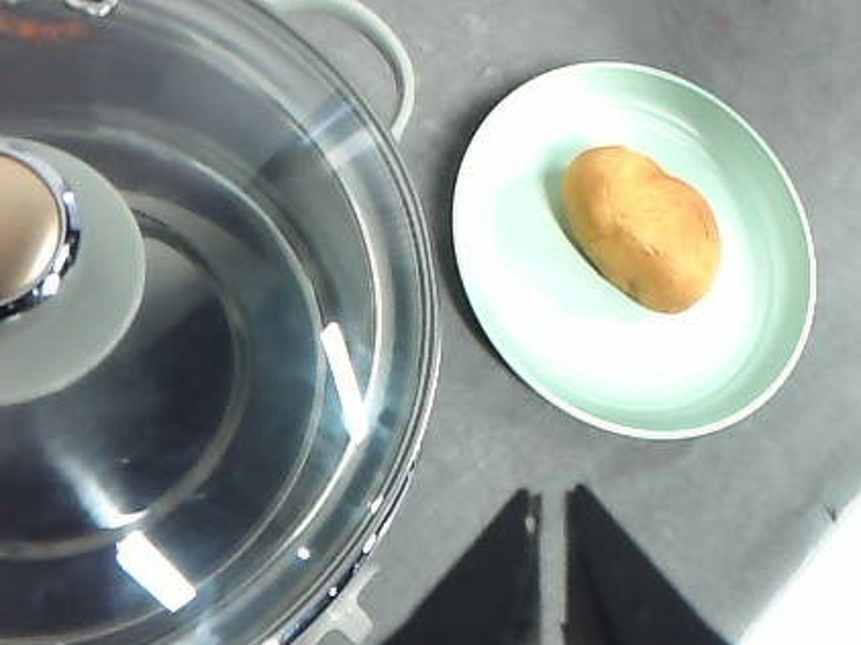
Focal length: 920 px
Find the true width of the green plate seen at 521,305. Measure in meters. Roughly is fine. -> 0.20 m
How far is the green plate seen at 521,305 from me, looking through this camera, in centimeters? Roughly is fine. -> 47 cm
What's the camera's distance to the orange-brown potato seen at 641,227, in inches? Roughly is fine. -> 18 in
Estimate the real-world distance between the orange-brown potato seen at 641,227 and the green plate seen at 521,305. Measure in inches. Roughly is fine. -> 3 in
